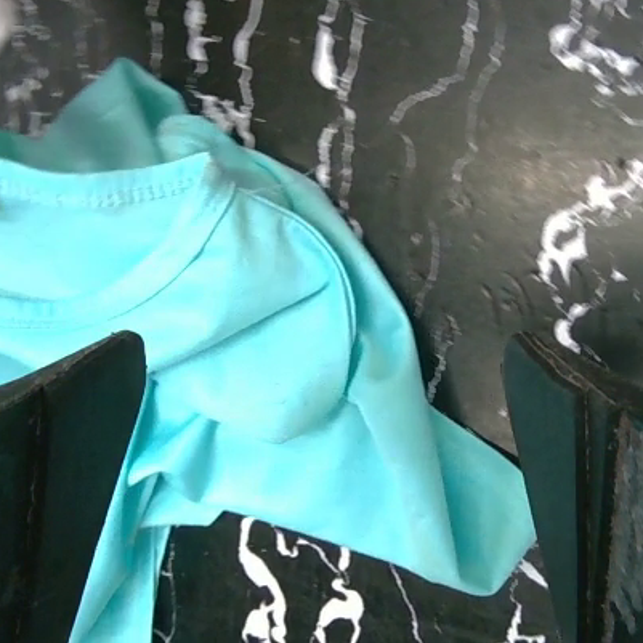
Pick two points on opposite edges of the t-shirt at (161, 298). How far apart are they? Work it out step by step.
Real size ≈ 22.8 cm
Opposite edges: (124, 59), (196, 525)
Size in pixels = sqrt((196 - 124)^2 + (525 - 59)^2) = 472 px
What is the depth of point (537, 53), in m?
0.235
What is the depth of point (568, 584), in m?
0.110
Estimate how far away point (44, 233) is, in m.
0.239
